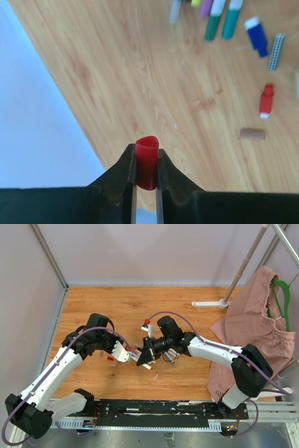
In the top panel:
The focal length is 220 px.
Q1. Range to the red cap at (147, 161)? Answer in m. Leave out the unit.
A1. 0.117

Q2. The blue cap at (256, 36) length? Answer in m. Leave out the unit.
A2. 0.041

